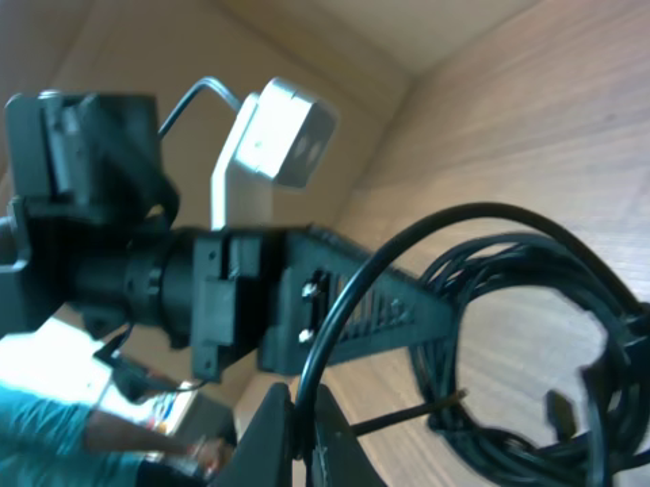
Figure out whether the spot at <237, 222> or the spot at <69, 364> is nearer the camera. The spot at <237, 222>
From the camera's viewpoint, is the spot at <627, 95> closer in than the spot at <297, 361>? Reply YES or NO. NO
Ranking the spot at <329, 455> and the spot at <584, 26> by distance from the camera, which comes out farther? The spot at <584, 26>
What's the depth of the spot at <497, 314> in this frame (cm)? 37.8 cm
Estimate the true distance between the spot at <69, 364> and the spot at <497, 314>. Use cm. 239.2 cm
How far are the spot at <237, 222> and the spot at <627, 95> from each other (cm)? 35.6 cm
